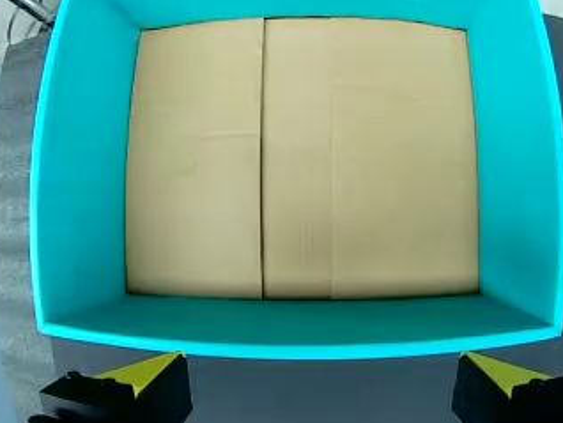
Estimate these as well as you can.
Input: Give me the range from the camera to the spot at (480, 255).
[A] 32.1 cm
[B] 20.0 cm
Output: A
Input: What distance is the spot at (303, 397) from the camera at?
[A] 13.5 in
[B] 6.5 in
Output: A
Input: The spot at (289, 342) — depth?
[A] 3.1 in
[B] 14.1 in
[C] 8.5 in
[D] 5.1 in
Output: C
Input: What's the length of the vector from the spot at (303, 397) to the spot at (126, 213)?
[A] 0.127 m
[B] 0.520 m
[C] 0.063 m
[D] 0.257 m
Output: D
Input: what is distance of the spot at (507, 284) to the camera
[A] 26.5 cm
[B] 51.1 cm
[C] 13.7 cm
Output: A
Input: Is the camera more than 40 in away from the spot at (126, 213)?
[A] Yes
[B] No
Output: B
